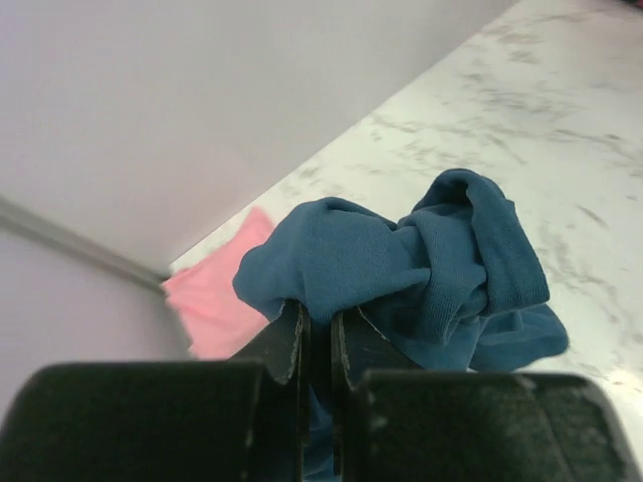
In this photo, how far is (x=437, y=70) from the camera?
72.2 centimetres

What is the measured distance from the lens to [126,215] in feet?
2.046

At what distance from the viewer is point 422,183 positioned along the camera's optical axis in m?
0.637

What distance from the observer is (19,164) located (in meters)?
0.486

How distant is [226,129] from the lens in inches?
23.88

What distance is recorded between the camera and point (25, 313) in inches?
17.90

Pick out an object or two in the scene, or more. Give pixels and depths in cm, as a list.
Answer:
- pale pink t-shirt (216, 296): 65.5 cm
- fabric (421, 261): 12.4 cm

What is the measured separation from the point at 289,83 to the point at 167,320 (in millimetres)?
466

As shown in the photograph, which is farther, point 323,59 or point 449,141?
point 449,141

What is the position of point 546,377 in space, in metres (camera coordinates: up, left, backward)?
(-0.012, -0.019, -0.034)

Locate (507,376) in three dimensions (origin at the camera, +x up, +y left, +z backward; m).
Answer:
(-0.012, -0.016, -0.034)

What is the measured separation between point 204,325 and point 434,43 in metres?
0.628

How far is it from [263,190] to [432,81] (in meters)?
0.369

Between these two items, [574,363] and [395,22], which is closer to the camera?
[574,363]

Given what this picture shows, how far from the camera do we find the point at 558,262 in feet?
1.696

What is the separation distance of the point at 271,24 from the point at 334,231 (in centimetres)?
50.5

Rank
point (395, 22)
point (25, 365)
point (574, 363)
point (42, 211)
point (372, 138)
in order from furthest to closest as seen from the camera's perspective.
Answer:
point (372, 138), point (395, 22), point (42, 211), point (574, 363), point (25, 365)

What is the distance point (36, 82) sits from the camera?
1.431ft
